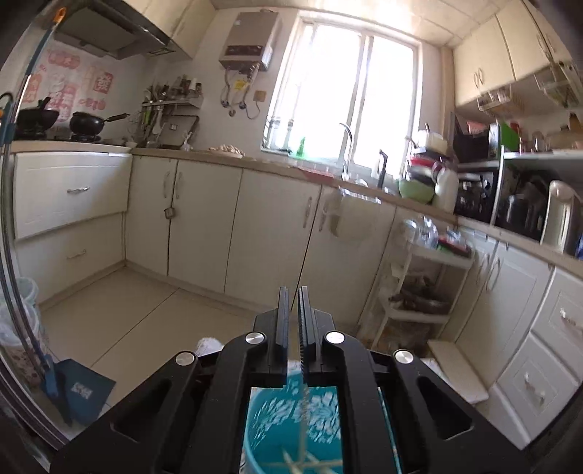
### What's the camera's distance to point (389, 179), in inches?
Depth: 54.8 inches.

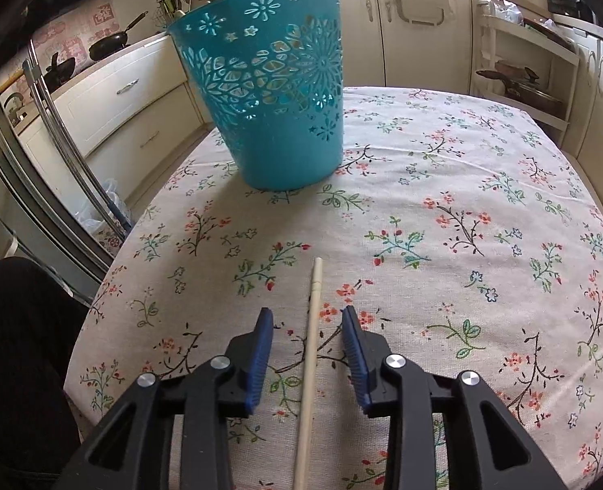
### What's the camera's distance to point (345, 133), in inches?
Depth: 9.8 inches.

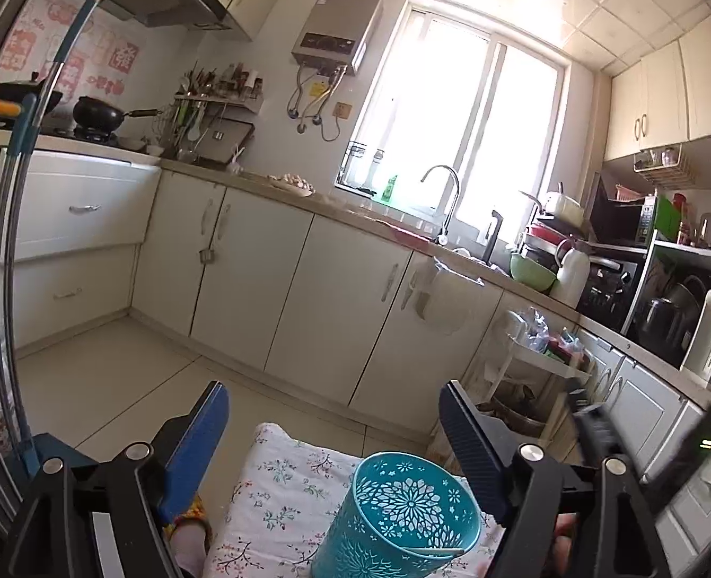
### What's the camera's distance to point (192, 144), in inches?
Depth: 56.8 inches.

